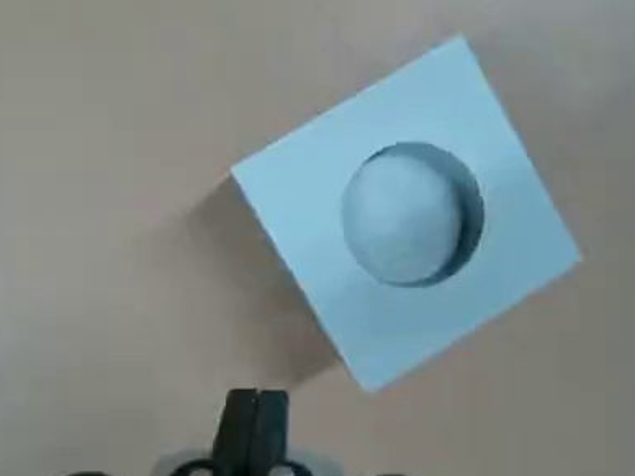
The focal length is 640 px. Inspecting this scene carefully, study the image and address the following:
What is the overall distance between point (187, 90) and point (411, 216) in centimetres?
12.2

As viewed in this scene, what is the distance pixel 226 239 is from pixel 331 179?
9.4 cm

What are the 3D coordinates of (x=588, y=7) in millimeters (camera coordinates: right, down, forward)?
(128, -109, 300)

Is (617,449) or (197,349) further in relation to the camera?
(617,449)

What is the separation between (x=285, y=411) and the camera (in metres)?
0.139

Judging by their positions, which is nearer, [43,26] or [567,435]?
[43,26]

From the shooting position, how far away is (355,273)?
0.213 meters

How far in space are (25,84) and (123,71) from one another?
0.043m

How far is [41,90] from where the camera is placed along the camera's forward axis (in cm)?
27.5

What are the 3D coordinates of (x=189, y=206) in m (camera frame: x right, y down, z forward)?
(-0.058, -0.014, 0.287)

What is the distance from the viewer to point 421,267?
230 mm

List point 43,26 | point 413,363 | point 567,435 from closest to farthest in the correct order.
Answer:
point 413,363, point 43,26, point 567,435

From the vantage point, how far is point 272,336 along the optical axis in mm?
296

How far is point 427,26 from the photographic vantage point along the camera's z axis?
292 millimetres

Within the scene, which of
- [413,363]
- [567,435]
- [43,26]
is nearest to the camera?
[413,363]

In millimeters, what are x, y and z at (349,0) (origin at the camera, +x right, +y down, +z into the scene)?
(14, -108, 287)

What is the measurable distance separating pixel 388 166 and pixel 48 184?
0.509 feet

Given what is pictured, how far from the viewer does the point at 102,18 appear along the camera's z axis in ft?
0.903

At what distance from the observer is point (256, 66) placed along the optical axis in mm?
285

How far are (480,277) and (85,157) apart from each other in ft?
0.581

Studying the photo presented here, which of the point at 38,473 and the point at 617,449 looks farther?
the point at 617,449

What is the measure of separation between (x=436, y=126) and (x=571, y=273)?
13.8 cm

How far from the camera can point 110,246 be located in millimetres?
284
